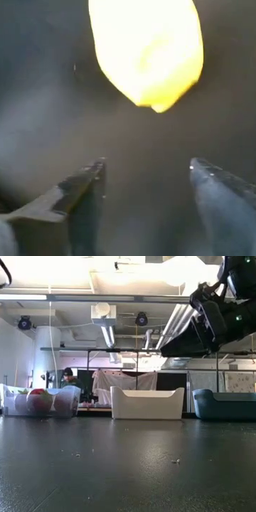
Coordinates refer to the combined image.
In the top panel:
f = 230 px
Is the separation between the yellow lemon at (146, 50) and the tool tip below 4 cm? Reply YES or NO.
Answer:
NO
